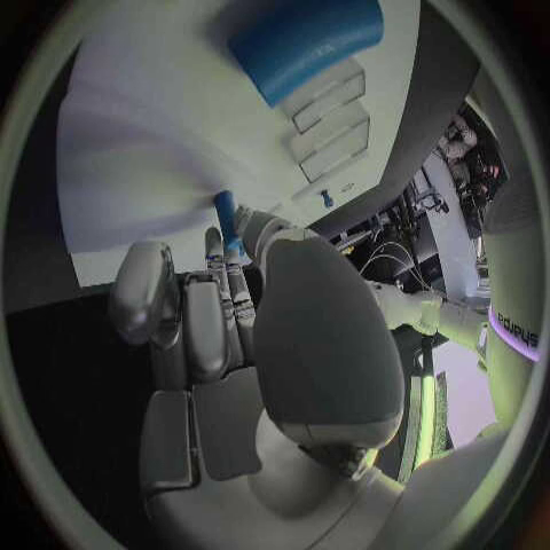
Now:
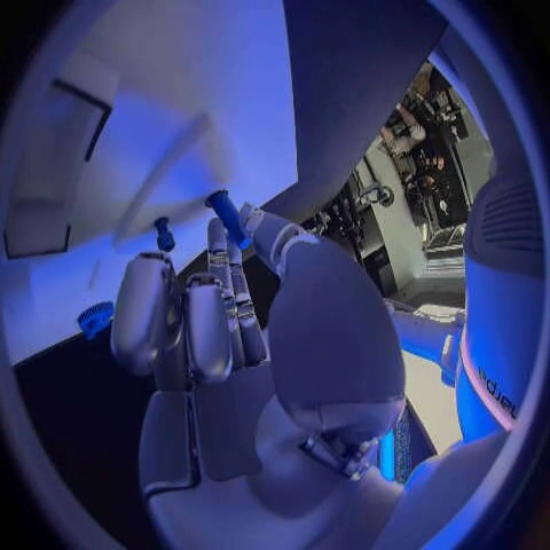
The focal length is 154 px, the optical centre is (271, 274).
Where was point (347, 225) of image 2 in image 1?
[405, 224]
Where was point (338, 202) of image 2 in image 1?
[398, 204]
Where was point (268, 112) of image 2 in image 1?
[382, 150]
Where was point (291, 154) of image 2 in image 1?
[382, 168]
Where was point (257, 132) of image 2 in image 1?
[374, 157]
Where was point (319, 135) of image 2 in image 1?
[397, 158]
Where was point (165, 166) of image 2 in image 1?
[344, 165]
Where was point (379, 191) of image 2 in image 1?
[434, 198]
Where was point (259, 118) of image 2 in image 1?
[378, 152]
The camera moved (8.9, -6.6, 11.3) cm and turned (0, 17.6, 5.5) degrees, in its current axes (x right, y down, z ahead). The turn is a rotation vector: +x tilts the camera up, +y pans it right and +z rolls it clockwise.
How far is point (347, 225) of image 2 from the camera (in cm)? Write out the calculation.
Same point in image 1: (405, 224)
Lens distortion: too large to triangulate
Depth ≈ 53.3 cm
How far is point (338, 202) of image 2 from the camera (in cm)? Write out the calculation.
Same point in image 1: (398, 204)
Lens distortion: too large to triangulate
Depth ≈ 52.6 cm
